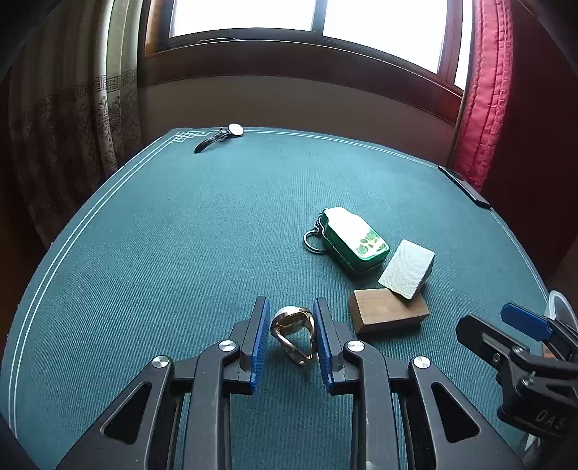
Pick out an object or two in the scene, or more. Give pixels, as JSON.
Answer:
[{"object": "ring", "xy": [293, 334]}]

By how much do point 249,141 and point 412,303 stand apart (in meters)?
0.36

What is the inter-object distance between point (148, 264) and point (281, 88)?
0.58m

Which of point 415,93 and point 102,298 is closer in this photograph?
point 102,298

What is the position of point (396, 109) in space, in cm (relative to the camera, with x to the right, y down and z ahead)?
(32.4, -41.0, 52.4)

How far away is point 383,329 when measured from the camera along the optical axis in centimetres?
13.6

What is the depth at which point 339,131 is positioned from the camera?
0.58m

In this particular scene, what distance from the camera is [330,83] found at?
49.5cm

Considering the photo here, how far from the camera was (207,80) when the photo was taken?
0.48 m

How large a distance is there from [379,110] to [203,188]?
0.57 m

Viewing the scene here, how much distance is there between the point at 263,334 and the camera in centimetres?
9.4

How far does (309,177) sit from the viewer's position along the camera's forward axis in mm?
283

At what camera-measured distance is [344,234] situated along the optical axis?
0.573 ft

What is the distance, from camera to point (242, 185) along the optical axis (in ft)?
0.83

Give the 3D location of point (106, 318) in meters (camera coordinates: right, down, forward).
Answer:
(-0.136, 0.054, 0.116)

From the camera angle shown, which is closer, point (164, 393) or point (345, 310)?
point (164, 393)

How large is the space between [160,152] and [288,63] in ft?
1.39

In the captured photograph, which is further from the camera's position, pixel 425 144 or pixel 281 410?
pixel 425 144
